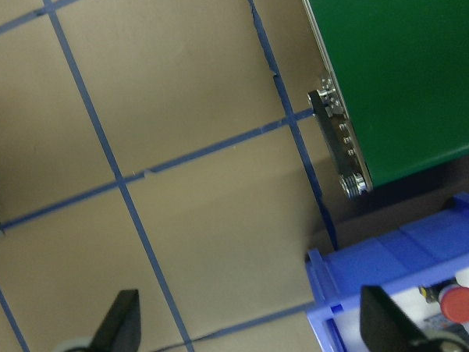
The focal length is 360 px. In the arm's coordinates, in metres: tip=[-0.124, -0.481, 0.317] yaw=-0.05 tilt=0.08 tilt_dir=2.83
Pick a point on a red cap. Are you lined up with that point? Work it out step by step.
Red cap: pixel (454, 303)
Going straight down, the gripper lands at: (249, 187)
Offset right in the image ≈ 0.216 m
Offset up in the image ≈ -0.114 m
Image right, in the arm's axes = (cos(yaw), sin(yaw)) = (cos(-0.05), sin(-0.05)) = (0.999, -0.050)
Image up, in the arm's axes = (-sin(yaw), cos(yaw)) = (0.050, 0.999)
Move = offset right × image right + offset up × image up = 0.216 × (0.999, -0.050) + (-0.114) × (0.050, 0.999) = (0.210, -0.125) m
New position = tip + move = (-0.124, -0.481) + (0.210, -0.125) = (0.086, -0.606) m
Distance to move = √(0.210² + (-0.125)²) = 0.244 m
Lined up (within 0.02 m)? 0.244 ≥ 0.02, so no
